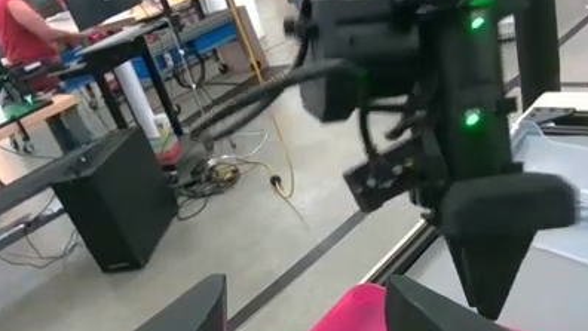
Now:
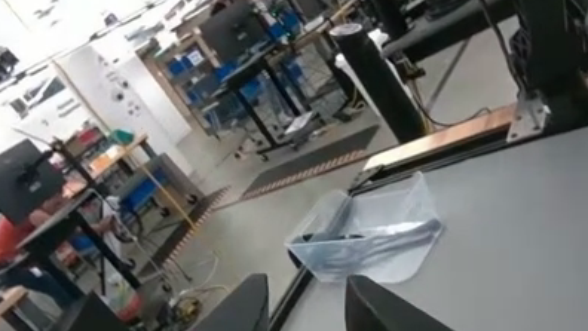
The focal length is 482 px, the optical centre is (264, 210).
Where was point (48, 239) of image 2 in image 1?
[107, 56]
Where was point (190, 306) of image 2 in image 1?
[228, 172]
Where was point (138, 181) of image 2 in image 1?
[209, 27]
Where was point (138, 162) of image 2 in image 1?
[212, 7]
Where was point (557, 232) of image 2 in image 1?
out of view
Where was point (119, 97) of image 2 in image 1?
out of view
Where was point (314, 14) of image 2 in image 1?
out of view
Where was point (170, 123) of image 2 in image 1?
out of view
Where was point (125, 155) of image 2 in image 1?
out of view
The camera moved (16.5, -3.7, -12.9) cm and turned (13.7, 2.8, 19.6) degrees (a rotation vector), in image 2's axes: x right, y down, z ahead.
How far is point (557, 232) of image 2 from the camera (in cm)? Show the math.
Match in image 1: out of view, so can't triangulate
Depth ≈ 51.5 cm
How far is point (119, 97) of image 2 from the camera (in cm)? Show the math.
Match in image 1: out of view, so can't triangulate
Depth ≈ 559.3 cm
